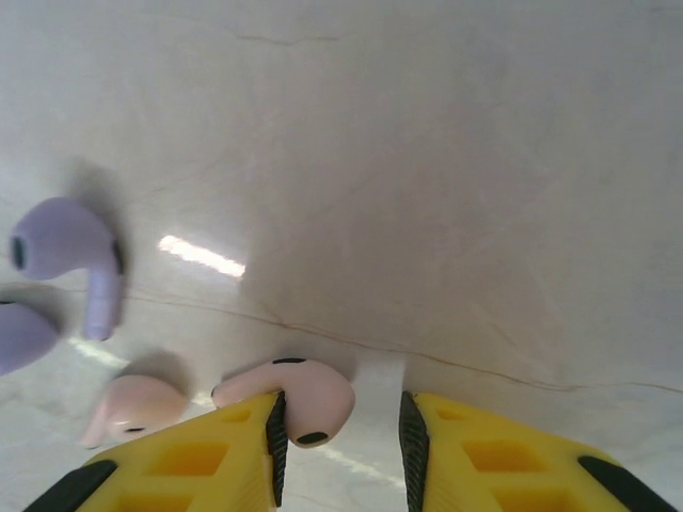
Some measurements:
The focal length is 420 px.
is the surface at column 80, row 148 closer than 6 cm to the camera nope
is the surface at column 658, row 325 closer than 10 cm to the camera yep
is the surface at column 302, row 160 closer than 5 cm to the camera nope
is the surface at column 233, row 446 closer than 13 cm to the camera yep
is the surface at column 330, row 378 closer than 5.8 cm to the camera nope
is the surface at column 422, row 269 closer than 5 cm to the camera nope
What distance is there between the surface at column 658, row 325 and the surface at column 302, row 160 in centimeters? 7.2 cm
